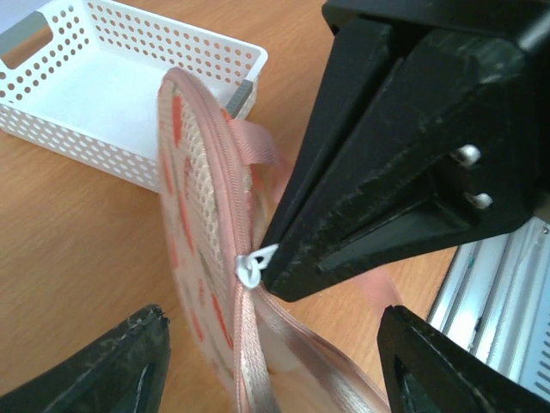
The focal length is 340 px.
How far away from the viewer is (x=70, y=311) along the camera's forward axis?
31.9 centimetres

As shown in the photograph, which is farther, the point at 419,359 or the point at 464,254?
the point at 464,254

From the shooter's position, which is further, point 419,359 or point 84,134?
point 84,134

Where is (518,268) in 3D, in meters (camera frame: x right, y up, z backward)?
(0.277, -0.072, -0.374)

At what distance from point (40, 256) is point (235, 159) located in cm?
33.2

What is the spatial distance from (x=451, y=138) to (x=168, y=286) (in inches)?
12.54

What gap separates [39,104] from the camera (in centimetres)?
44.2

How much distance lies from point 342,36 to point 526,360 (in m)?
0.378

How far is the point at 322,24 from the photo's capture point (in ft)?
1.960

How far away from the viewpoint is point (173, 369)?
30.0cm

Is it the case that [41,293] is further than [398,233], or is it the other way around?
[41,293]

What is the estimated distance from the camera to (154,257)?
0.351 meters

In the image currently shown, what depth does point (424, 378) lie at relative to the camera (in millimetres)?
67

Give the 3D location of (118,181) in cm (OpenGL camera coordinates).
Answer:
(-18.1, 2.6, -39.5)

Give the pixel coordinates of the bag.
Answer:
(199, 189)

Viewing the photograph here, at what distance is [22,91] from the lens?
425mm

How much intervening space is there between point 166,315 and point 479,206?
0.302 metres

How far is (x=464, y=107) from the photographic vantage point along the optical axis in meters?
0.063
